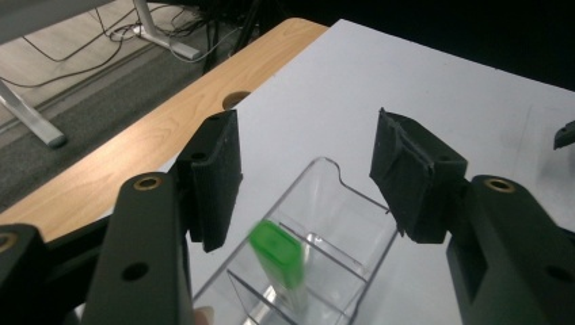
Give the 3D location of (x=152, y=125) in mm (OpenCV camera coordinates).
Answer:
(-171, -48, 372)

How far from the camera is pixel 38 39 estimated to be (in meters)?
1.72

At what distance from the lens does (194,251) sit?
247 millimetres

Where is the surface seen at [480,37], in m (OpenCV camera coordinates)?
(0.536, -0.349, 0.811)

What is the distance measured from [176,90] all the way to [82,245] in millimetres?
1495

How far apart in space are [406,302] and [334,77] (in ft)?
0.94

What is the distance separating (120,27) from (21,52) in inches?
20.82

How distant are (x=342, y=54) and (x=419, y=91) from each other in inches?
4.96

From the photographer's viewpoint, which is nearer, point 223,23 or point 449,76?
point 449,76

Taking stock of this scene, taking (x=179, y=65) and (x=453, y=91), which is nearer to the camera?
(x=453, y=91)

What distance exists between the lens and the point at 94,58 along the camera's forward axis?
1599 millimetres

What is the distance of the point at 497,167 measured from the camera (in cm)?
30.7

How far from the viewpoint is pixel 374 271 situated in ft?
0.51

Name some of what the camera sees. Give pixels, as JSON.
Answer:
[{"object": "green-capped marker", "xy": [277, 255]}]

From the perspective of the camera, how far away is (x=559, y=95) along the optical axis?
38.5 cm

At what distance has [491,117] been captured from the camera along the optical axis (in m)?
0.36

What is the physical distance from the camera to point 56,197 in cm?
30.2

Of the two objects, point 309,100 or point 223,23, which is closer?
point 309,100
